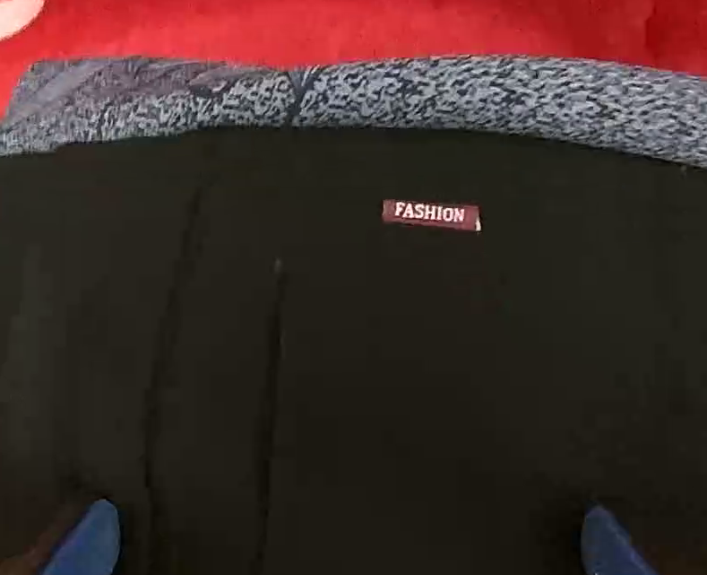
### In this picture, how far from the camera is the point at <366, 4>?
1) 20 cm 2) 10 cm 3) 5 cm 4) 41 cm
1

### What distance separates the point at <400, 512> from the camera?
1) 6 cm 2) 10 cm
2

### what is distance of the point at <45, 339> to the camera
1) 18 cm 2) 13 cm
2

